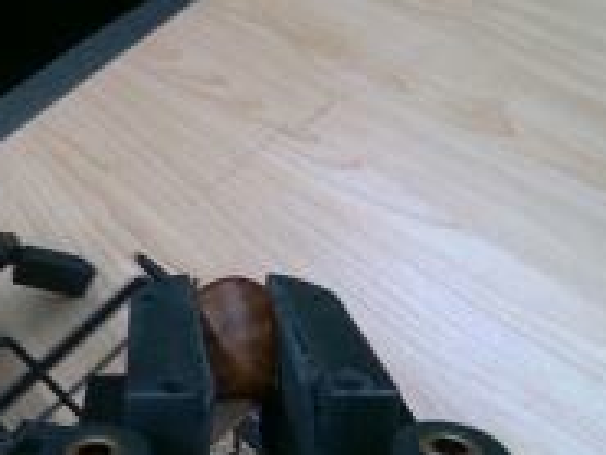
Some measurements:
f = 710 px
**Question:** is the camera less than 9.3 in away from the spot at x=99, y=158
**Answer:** Nope.

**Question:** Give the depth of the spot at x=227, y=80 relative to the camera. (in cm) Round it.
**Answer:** Close to 45 cm.

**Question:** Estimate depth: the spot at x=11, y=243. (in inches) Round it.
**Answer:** The camera is 13 in from the spot at x=11, y=243.

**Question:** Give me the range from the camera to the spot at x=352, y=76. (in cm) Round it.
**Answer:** 44 cm from the camera.

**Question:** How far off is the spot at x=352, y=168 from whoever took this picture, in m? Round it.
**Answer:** About 0.39 m from the camera.

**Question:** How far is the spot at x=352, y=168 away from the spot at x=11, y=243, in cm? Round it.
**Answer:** It's about 18 cm.

